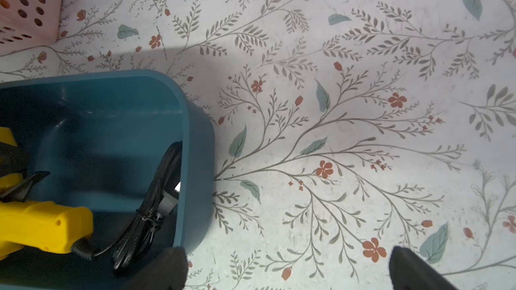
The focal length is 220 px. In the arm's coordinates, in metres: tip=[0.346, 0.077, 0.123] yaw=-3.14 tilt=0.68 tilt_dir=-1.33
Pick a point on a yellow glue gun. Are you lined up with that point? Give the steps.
Yellow glue gun: pixel (32, 222)
Spot straight below the gripper: (311, 219)
Error right in the image ≈ -0.235 m
Error up in the image ≈ -0.004 m
Image right, in the arm's axes = (cos(yaw), sin(yaw)) = (cos(-3.14), sin(-3.14)) = (-1.000, -0.002)
Image up, in the arm's axes = (-sin(yaw), cos(yaw)) = (0.002, -1.000)
Move = error right * image right + error up * image up = -0.235 * (-1.000, -0.002) + (-0.004) * (0.002, -1.000) = (0.235, 0.004) m
New position = tip + move = (0.346, 0.077) + (0.235, 0.004) = (0.581, 0.081) m
Distance to move = sqrt(0.235^2 + 0.004^2) = 0.235 m
Lined up (within 0.02 m)? 0.235 >= 0.02, so no
